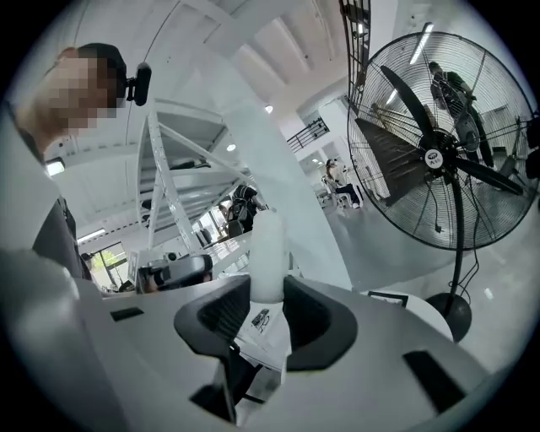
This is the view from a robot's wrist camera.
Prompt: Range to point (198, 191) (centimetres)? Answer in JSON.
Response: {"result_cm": 79.1}

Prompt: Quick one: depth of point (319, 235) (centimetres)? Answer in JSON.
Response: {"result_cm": 64.6}

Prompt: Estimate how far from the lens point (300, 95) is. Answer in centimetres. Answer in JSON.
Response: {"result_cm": 417.0}

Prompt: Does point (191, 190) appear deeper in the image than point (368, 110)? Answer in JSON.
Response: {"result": false}

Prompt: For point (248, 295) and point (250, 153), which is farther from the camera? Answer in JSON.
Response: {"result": "point (250, 153)"}

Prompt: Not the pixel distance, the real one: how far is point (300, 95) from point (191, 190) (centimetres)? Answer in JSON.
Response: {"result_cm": 618.9}

